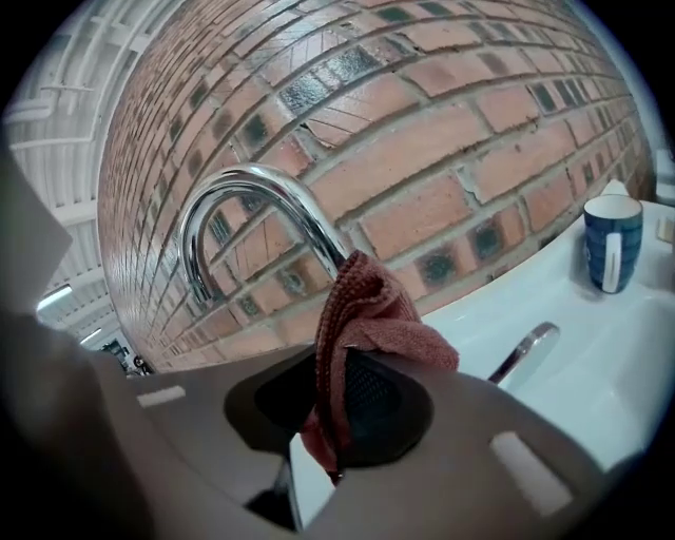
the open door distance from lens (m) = Not found.
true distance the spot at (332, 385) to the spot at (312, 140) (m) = 0.217
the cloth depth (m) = 0.088
